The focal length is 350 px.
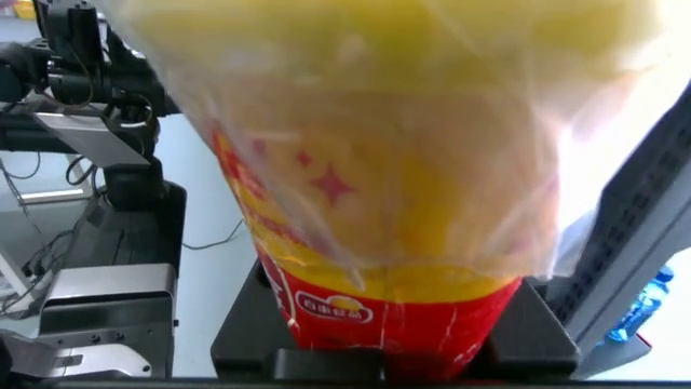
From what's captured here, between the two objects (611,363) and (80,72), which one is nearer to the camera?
(80,72)

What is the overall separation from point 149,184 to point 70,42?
8.13 inches

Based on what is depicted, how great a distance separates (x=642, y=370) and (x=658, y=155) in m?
0.67

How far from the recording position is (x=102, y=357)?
393 millimetres

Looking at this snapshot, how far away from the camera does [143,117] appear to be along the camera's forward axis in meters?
0.48

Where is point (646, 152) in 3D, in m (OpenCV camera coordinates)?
(0.315, -0.044, 0.370)

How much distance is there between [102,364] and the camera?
0.39 meters

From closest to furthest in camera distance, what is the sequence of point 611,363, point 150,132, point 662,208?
point 662,208 → point 150,132 → point 611,363

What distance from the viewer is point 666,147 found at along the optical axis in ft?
1.15

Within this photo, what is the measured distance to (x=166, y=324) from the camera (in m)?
0.45

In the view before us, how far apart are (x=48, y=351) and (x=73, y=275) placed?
0.356 feet

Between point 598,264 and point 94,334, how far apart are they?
60.9 centimetres

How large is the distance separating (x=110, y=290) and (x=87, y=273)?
4.4cm

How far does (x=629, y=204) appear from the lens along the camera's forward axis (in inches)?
15.29

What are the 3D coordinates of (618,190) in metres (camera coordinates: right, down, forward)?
(0.310, -0.004, 0.401)

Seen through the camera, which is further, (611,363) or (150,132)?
(611,363)

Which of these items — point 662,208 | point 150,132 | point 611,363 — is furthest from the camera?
point 611,363

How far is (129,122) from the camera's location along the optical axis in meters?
0.47

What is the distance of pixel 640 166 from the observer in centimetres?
37.5

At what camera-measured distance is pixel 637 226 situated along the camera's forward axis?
1.256 ft

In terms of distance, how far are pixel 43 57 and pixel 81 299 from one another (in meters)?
0.30

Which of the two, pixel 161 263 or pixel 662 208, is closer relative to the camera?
pixel 662 208

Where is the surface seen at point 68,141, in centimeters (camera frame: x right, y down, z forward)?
(-36.7, -7.0, 45.9)
